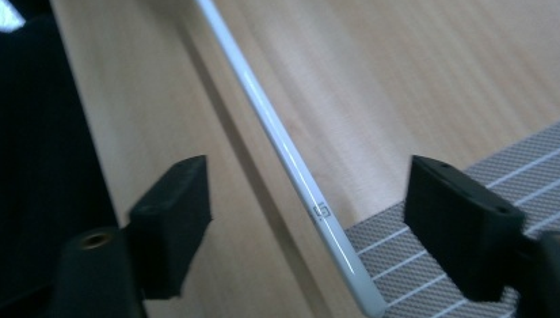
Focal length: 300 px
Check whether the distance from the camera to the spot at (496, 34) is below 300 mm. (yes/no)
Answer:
yes
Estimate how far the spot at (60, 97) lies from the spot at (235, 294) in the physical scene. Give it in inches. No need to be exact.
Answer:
about 6 in
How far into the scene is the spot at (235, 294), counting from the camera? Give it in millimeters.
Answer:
about 136 mm
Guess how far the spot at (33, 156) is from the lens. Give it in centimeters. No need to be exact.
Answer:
about 18 cm
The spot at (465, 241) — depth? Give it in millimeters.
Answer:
about 71 mm
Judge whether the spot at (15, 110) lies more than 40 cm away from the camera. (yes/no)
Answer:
no
